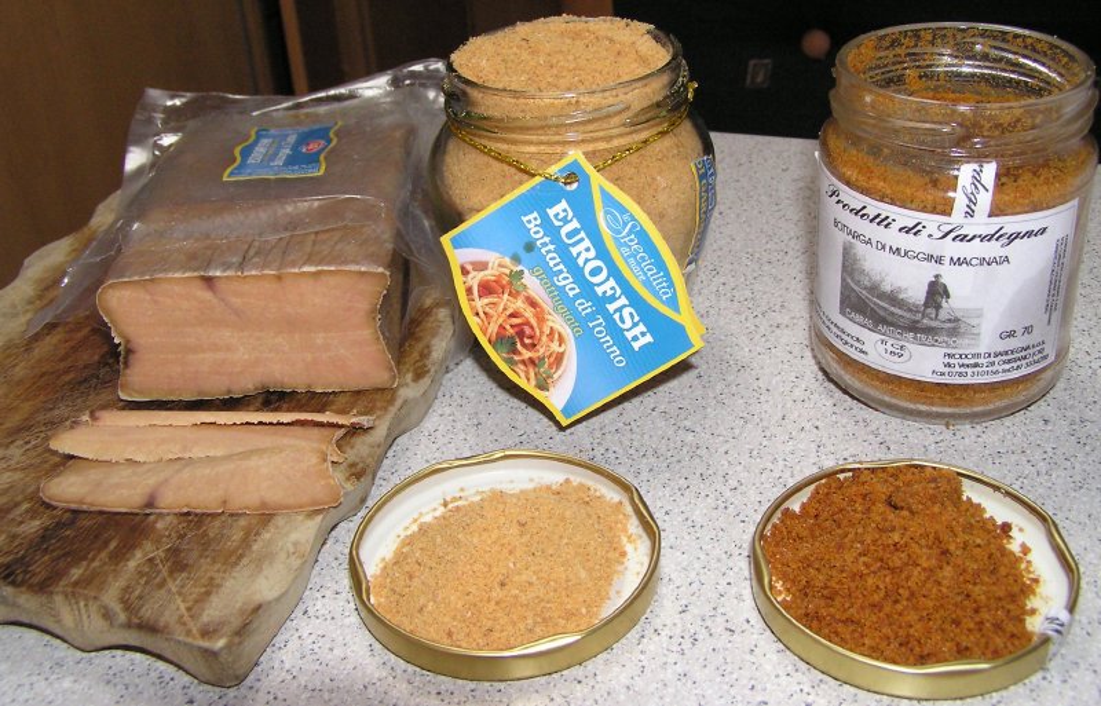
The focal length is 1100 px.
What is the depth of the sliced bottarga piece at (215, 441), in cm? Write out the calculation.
Endpoints: (49, 443), (335, 443)
Real span ≈ 7.0 cm
Span in pixels = 335 − 49 = 286 px
Depth = focal length × real span / span in pixels = 1100 × 7.0 / 286 = 26.9 cm
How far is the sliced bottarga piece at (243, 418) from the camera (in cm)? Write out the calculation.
Endpoints: (78, 418), (373, 420)
Real span ≈ 7.5 cm
Span in pixels = √((373 − 78)² + (420 − 418)²) = 295 px
Depth = focal length × real span / span in pixels = 1100 × 7.5 / 295 = 28.0 cm
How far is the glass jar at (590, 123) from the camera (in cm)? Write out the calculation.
Endpoints: (433, 151), (713, 149)
Real span ≈ 6.9 cm
Span in pixels = √((713 − 433)² + (151 − 149)²) = 280 px
Depth = focal length × real span / span in pixels = 1100 × 6.9 / 280 = 27.1 cm
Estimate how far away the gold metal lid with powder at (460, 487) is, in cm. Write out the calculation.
Endpoints: (349, 565), (660, 565)
Real span ≈ 6.8 cm
Span in pixels = 660 − 349 = 311 px
Depth = focal length × real span / span in pixels = 1100 × 6.8 / 311 = 24.1 cm
